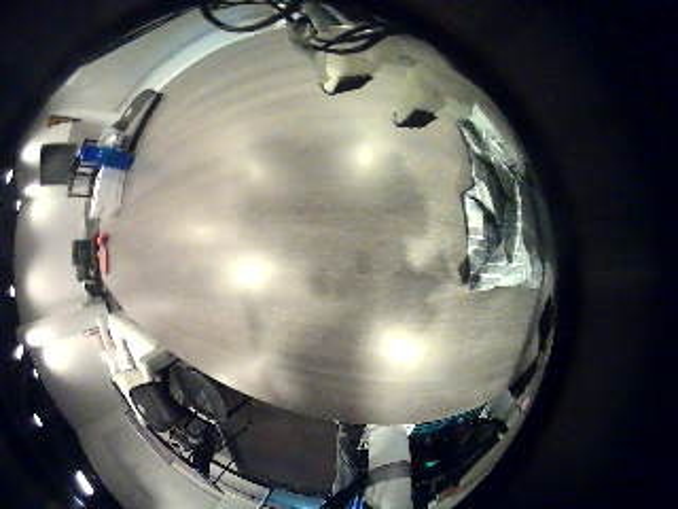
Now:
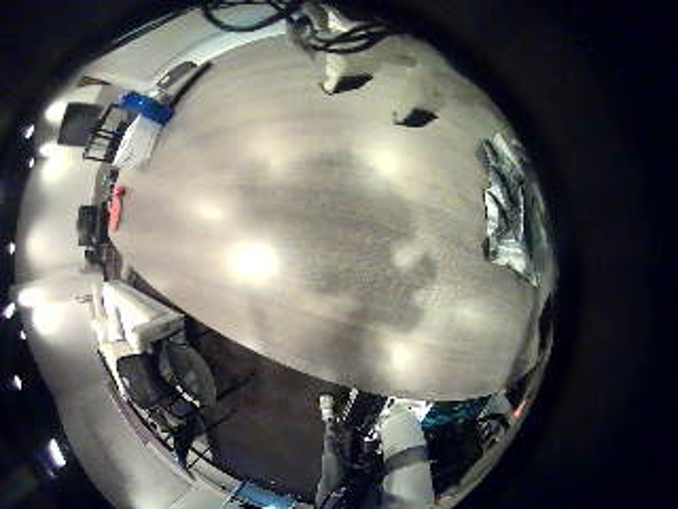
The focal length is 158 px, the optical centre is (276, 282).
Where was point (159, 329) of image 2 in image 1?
[165, 356]
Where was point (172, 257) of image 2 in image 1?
[154, 307]
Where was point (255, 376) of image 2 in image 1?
hidden
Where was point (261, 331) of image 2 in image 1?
[233, 373]
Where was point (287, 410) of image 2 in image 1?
[300, 416]
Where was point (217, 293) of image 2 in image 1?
[193, 341]
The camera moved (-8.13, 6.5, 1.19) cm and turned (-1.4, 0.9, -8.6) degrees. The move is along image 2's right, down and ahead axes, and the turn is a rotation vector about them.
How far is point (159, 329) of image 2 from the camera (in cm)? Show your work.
In image 1: (165, 356)
Lens distortion: too large to triangulate
Depth ≈ 107.7 cm
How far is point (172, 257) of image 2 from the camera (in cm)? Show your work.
In image 1: (154, 307)
Lens distortion: too large to triangulate
Depth ≈ 31.9 cm
